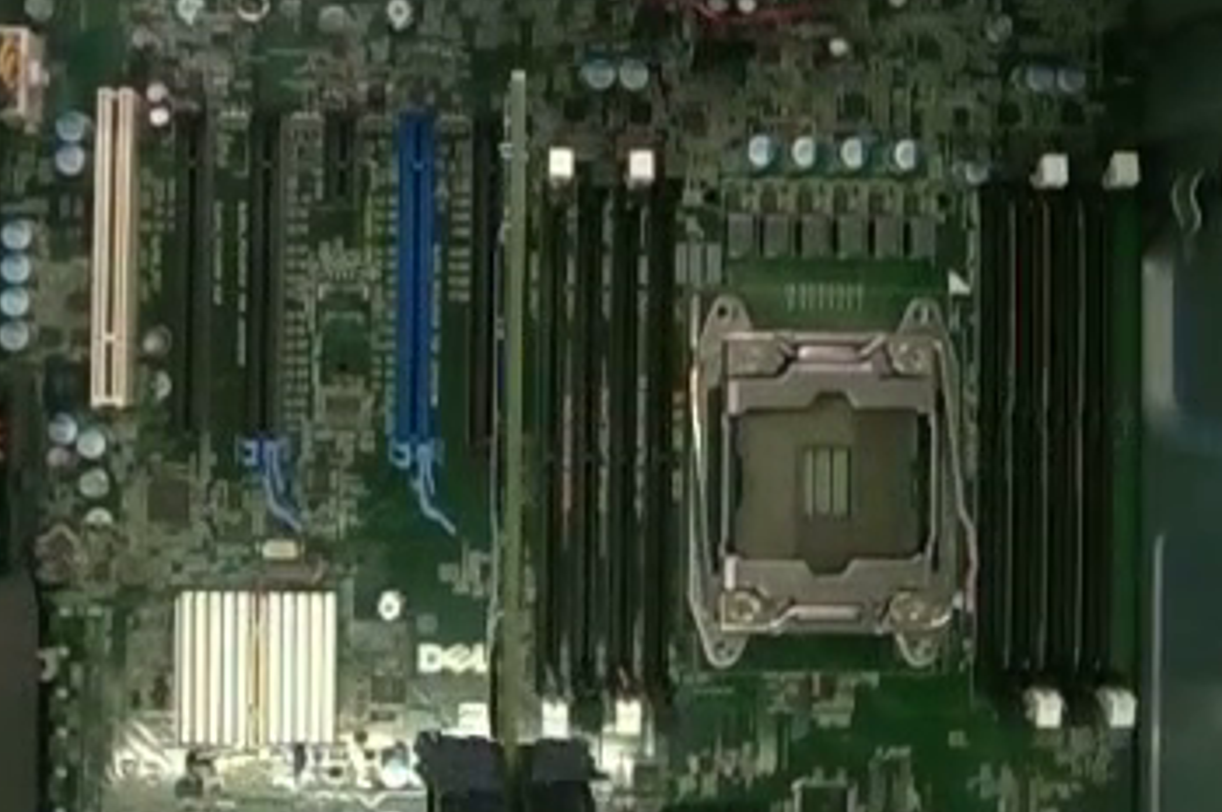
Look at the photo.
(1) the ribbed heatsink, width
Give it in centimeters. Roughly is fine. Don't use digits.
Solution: four centimetres
